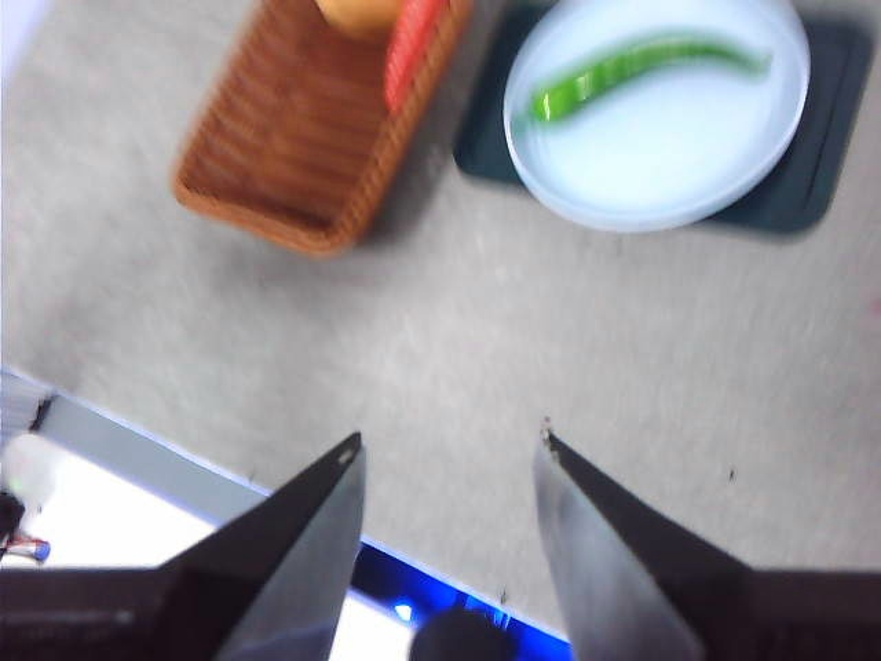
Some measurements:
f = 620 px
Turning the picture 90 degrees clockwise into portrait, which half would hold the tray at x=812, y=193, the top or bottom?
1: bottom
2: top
1
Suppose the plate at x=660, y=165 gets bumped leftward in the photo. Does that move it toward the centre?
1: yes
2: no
1
